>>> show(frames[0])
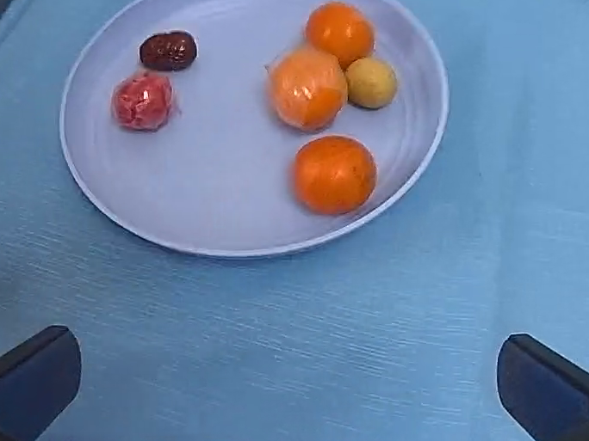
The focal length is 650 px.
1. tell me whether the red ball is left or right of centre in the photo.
left
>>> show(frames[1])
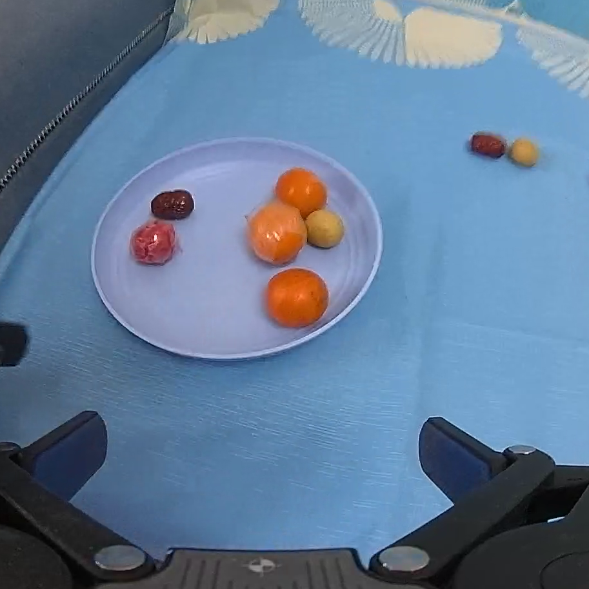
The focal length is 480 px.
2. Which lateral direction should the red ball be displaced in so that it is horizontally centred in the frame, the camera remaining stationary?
right
